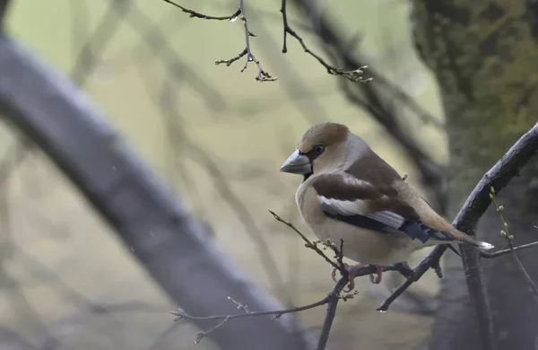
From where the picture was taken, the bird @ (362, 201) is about 79.7cm away.
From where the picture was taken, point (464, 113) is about 101.1cm away.
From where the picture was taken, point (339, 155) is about 84.1cm away.
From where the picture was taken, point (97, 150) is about 107.7cm away.
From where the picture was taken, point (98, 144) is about 107.9cm away.
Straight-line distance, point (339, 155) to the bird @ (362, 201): 5.7cm.
